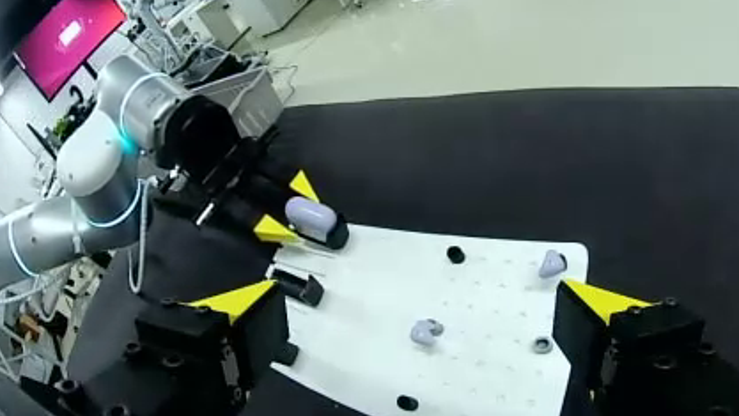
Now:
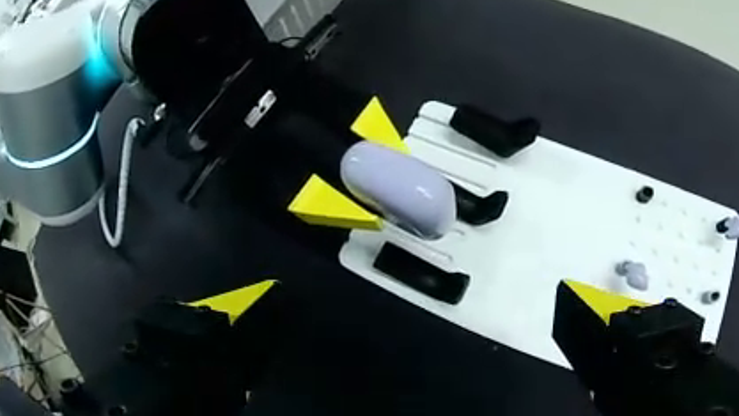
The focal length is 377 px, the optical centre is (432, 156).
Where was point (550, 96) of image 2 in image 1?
[389, 189]
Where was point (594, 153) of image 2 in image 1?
[422, 228]
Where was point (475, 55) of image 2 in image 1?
[338, 171]
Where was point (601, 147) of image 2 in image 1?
[429, 221]
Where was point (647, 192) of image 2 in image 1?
[463, 252]
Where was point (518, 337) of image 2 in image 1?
[349, 396]
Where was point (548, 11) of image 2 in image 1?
[401, 111]
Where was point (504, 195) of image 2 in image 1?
[316, 279]
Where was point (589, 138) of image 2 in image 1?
[418, 217]
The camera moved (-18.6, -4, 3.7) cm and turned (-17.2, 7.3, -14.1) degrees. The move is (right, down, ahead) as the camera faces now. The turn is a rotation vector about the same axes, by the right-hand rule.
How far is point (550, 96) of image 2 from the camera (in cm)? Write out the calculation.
Same point in image 1: (389, 189)
Lens distortion: small
Without the rotation = (389, 189) rotated by (17.2, -7.3, 14.1) degrees = (345, 57)
Disparity in x = 345 - 550 = -205 px
Pixels from centre = 345 - 432 = -87 px
Depth = (focal length * move right - pixels from centre * move ahead) / disparity = (377 * (-18.6) - (-87) * 3.7) / (-205) = (-7012.2 - (-321.9)) / (-205) = -6690.3 / (-205) = 32.6 cm
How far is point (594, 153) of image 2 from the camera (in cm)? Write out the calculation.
Same point in image 1: (422, 228)
Lens distortion: too large to triangulate
Depth: about 28.8 cm
